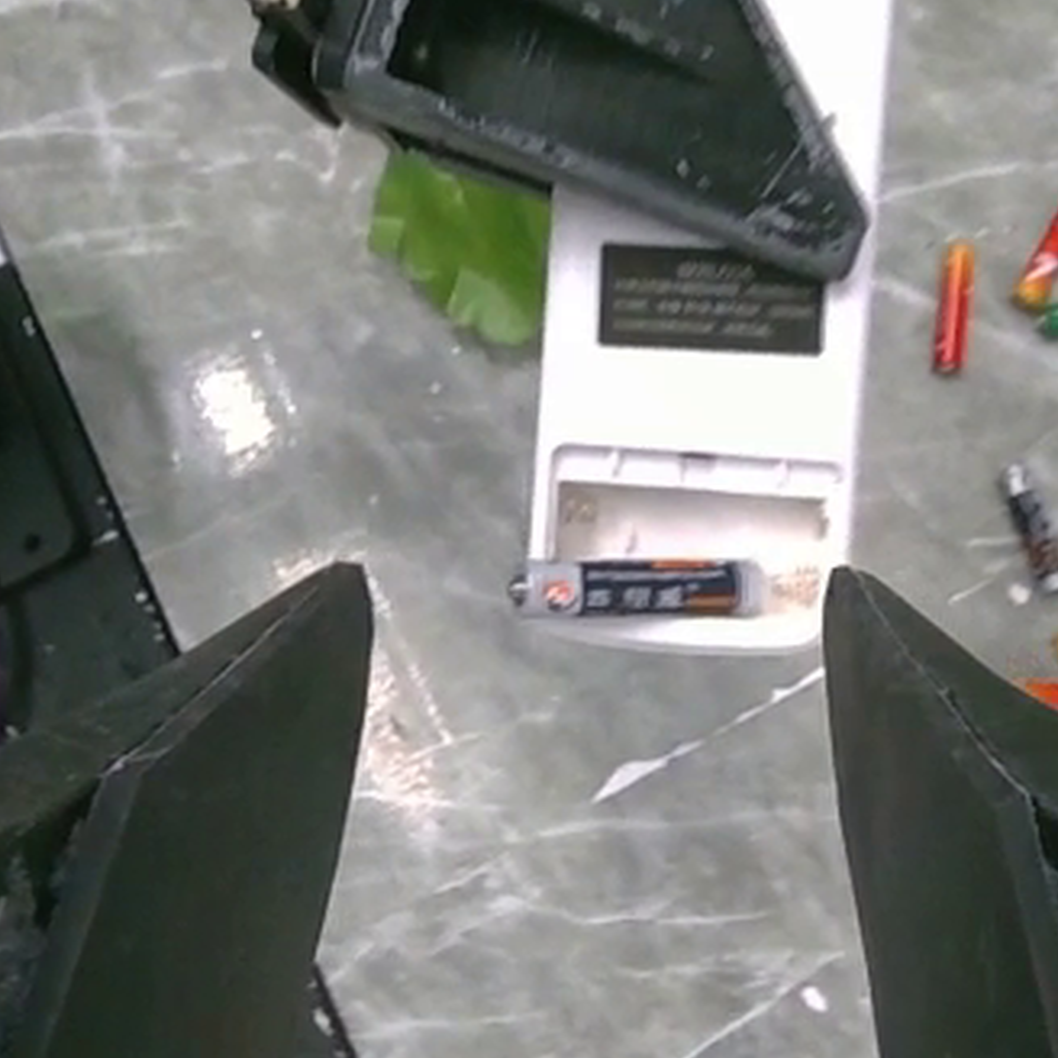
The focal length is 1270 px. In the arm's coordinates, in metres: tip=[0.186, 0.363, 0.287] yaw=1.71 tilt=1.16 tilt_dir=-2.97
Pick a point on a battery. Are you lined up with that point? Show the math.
Battery: at (601, 588)
Going straight down, the gripper lands at: (699, 732)
Error right in the picture ~ -0.007 m
Error up in the picture ~ 0.010 m
Picture right, in the arm's axes = (cos(yaw), sin(yaw)) = (cos(1.71), sin(1.71)) = (-0.139, 0.990)
Picture up, in the arm's axes = (-sin(yaw), cos(yaw)) = (-0.990, -0.139)
Move = error right * picture right + error up * picture up = -0.007 * (-0.139, 0.990) + 0.010 * (-0.990, -0.139) = (-0.009, -0.008) m
Target = tip + move = (0.186, 0.363) + (-0.009, -0.008) = (0.177, 0.355) m
Length of the move = sqrt((-0.009)**2 + (-0.008)**2) = 0.012 m
Lined up (within 0.02 m)? 0.012 < 0.02, so yes
